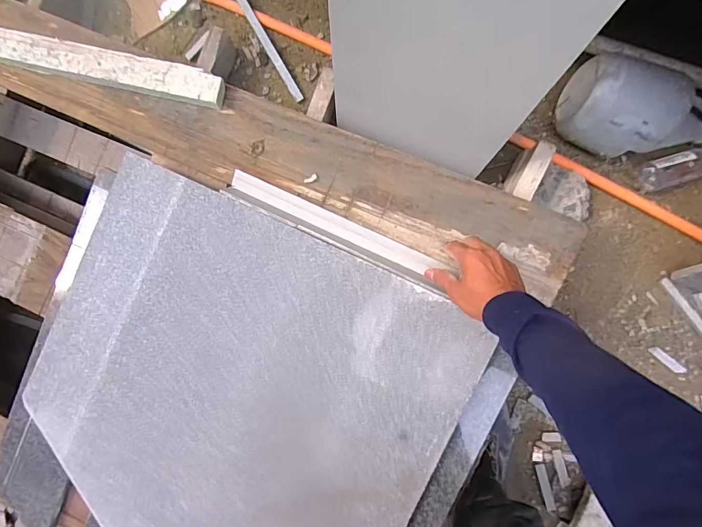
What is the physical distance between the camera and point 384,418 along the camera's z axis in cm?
57.4

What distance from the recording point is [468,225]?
0.600 meters

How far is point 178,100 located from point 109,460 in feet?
1.898

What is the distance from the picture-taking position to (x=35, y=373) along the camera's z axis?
600 mm

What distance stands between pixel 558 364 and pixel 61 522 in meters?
0.815

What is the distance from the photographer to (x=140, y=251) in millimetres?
586

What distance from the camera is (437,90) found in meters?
0.644

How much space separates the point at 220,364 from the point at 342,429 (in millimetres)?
204

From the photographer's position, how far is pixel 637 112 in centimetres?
71.8

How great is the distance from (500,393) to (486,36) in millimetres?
479

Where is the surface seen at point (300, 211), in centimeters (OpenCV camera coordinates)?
(-7.8, -7.7, 60.0)

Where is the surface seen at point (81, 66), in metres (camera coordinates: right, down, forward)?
(-0.422, -0.306, 0.600)

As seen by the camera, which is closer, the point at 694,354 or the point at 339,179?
the point at 339,179

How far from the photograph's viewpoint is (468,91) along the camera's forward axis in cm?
62.4

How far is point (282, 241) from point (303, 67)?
47.4 cm

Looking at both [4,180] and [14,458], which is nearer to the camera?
[14,458]

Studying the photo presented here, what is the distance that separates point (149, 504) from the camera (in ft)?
1.929

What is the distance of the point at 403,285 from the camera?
0.572 meters

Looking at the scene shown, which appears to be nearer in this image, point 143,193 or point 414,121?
point 143,193

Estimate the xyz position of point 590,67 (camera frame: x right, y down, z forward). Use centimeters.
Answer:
(40.2, -33.2, 75.0)

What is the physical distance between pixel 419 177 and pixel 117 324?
511 millimetres

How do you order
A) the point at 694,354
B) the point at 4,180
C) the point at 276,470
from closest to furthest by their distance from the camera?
the point at 276,470 < the point at 4,180 < the point at 694,354

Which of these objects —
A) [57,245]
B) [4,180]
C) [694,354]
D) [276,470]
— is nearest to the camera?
[276,470]
